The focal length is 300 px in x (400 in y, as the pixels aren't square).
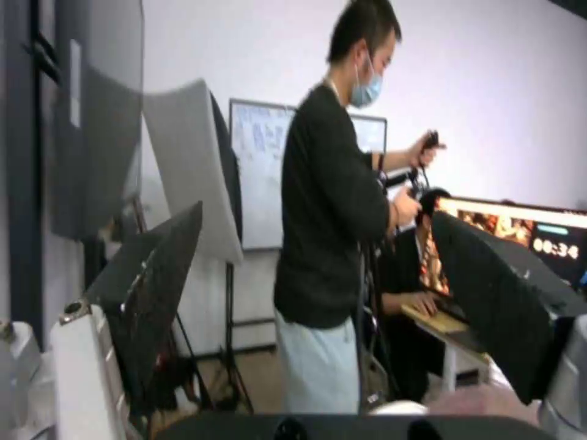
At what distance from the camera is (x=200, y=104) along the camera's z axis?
1299 mm

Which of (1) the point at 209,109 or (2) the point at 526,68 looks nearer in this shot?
(1) the point at 209,109

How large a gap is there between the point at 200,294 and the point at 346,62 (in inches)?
89.52

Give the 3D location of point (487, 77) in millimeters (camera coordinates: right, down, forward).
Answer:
(2133, -1180, 3210)

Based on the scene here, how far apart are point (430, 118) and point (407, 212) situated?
2480 mm

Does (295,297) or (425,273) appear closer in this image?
(295,297)

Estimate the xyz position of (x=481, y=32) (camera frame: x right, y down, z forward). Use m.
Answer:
(2.039, -1.526, 3.154)

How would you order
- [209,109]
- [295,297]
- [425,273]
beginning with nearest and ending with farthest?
[295,297] < [209,109] < [425,273]

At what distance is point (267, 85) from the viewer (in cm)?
257.4

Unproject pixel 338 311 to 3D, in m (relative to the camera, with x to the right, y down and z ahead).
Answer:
(0.158, 0.231, 1.012)

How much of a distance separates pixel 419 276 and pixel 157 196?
2030mm

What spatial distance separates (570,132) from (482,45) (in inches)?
60.27

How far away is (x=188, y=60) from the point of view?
239.7cm

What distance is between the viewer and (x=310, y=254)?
1.01 m

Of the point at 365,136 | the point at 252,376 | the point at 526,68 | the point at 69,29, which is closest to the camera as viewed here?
the point at 69,29

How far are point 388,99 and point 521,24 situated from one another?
1.75 m

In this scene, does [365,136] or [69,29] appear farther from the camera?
[365,136]

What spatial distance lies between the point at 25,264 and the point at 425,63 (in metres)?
3.39

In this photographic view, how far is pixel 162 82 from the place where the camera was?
235.0cm

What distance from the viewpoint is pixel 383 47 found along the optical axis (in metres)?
1.07

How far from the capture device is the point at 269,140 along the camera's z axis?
2.46 metres

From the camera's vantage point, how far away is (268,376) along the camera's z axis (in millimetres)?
2416

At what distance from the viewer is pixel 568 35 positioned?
3.42m
